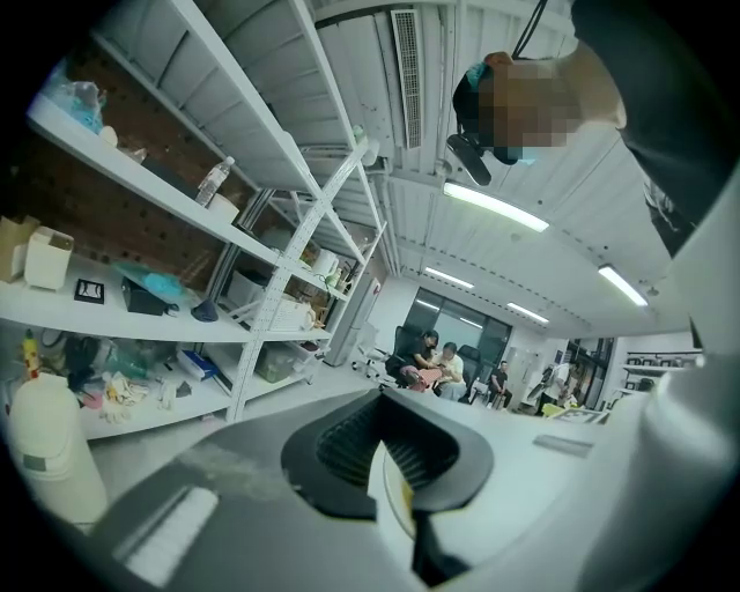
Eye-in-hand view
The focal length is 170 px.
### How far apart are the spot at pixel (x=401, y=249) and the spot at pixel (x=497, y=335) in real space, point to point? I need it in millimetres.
Just about 3815 millimetres.

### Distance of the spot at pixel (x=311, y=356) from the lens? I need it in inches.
53.6 inches.

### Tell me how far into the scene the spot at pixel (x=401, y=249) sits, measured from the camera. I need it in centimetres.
It's 398.6 centimetres away.

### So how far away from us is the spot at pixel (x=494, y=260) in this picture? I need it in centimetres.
It's 294.6 centimetres away.

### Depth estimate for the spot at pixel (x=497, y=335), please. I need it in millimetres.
I'd say 4530 millimetres.

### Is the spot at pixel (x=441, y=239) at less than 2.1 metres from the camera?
Nope.

